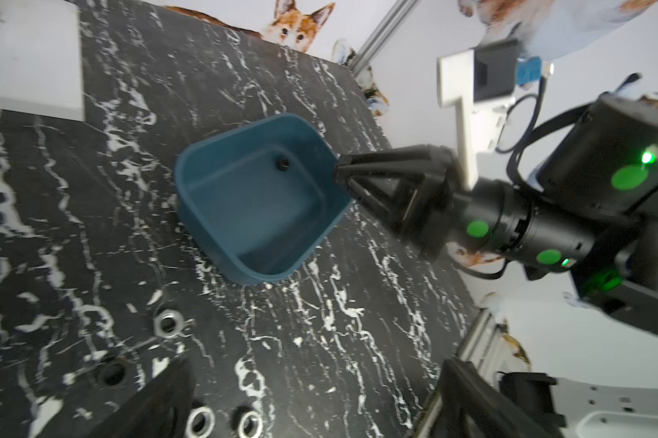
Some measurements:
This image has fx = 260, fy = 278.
offset fingertips→the silver nut at pixel <200, 421>, gripper frame, all three axes
Round it.
left 0.11 m, down 0.17 m, forward 0.07 m
